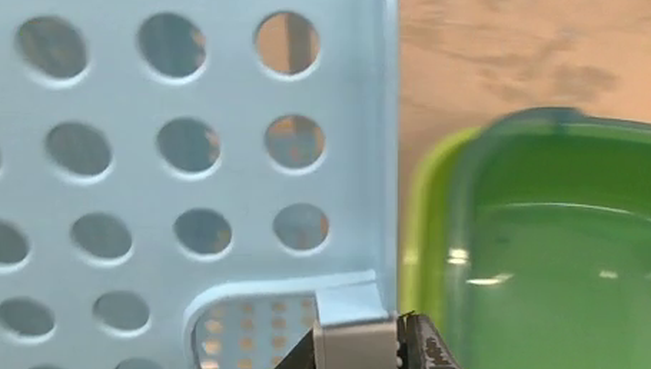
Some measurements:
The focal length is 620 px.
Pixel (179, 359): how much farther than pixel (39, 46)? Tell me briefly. 0.026m behind.
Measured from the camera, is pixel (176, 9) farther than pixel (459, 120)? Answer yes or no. No
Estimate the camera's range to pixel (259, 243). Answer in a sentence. It's about 0.128m away.
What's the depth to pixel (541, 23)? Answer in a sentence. It's 0.538m away.
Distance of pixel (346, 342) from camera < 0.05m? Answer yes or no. No
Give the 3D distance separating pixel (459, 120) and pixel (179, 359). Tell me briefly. Estimated: 0.389m.
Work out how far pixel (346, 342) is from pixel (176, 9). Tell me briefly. approx 0.063m
